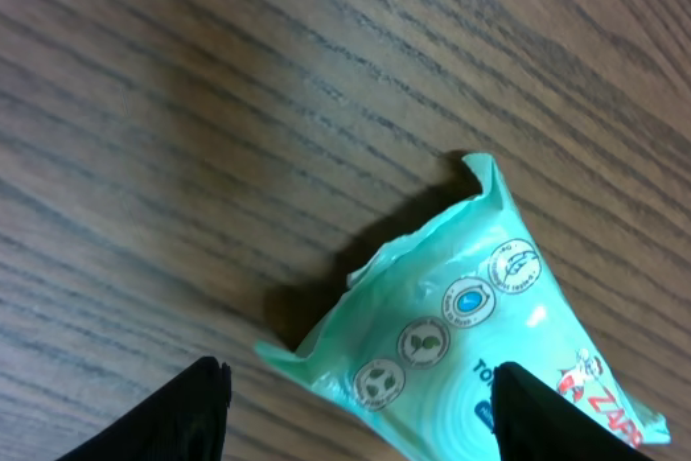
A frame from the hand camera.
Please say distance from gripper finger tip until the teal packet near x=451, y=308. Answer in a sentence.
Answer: Right now, the teal packet near x=451, y=308 is 3.1cm from the gripper tips.
